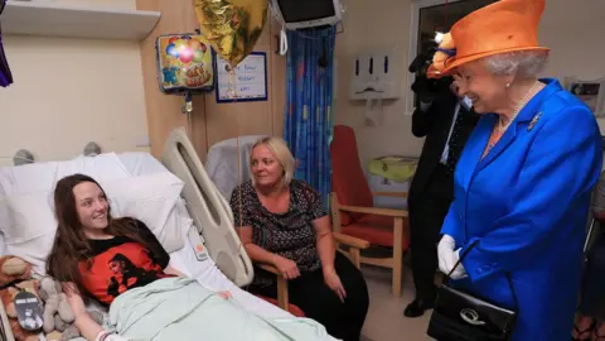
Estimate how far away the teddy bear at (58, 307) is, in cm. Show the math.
Edges: (50, 277), (57, 331)
True size ≈ 17.9 cm
Size in the image = √((57 − 50)² + (331 − 277)²) = 54 px
Focal length ≈ 410 px
Depth = focal length × true size ÷ size in the image = 410 × 17.9 ÷ 54 = 135.9 cm
